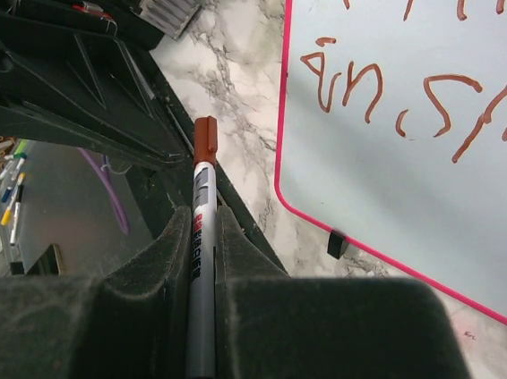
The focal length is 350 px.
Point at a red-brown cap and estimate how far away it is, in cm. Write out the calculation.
Location: (205, 126)
Opposite edges: (194, 140), (217, 140)
Size in the image = 217 - 194 = 23 px
True size: about 1.2 cm
Distance from the camera = focal length * true size / size in the image = 350 * 1.2 / 23 = 18.3 cm
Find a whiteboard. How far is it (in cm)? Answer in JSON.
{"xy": [392, 153], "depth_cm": 25.6}
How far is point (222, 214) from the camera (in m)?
0.129
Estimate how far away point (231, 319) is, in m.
0.033
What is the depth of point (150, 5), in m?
0.493
